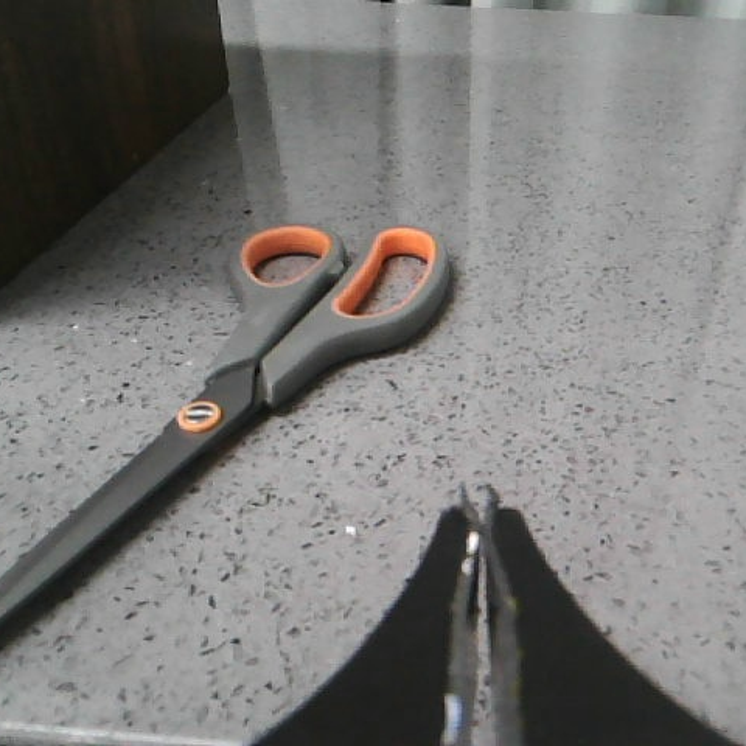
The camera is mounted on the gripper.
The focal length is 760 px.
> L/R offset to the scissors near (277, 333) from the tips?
left by 6.1cm
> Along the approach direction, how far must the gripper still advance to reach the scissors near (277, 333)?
approx. 11.6cm
